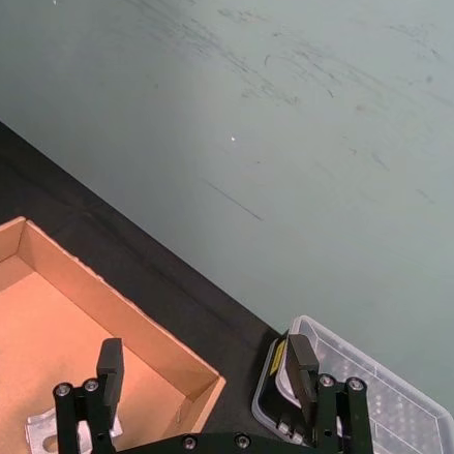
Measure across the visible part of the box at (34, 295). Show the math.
Real span ~ 13.6 cm
Edge pixels: (34, 225), (34, 414)
Apparent span = 414 - 225 = 189 px
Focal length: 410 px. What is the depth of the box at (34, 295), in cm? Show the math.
Depth = focal length * real span / apparent span = 410 * 13.6 / 189 = 29.5 cm
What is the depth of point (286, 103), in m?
0.588
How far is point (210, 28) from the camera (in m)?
0.604
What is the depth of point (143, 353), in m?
0.315
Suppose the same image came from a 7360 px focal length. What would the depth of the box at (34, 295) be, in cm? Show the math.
Depth = focal length * real span / apparent span = 7360 * 13.6 / 189 = 529.6 cm
